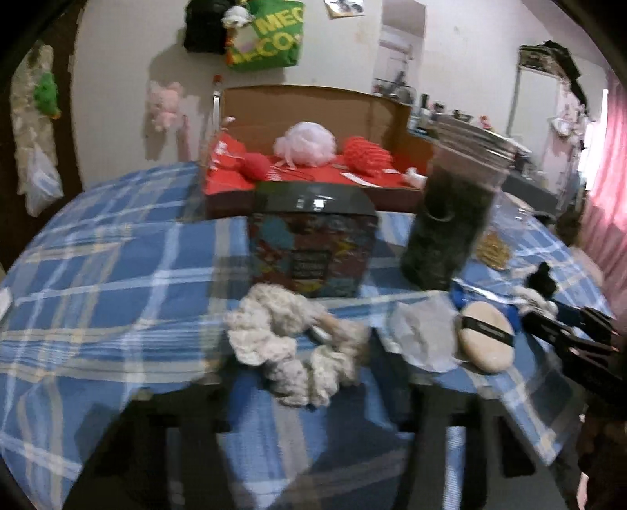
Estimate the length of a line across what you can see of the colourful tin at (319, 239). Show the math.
Physical span ≈ 6.7 cm
Endpoints: (247, 236), (374, 243)
Apparent span = sqrt((374 - 247)^2 + (243 - 236)^2) = 127 px
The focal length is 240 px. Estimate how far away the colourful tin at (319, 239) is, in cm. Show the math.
Depth = focal length * physical span / apparent span = 240 * 6.7 / 127 = 12.7 cm
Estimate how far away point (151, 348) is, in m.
0.10
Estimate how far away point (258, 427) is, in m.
0.09
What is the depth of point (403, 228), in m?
0.23
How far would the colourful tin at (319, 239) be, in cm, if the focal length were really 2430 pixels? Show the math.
Depth = focal length * physical span / apparent span = 2430 * 6.7 / 127 = 128.2 cm
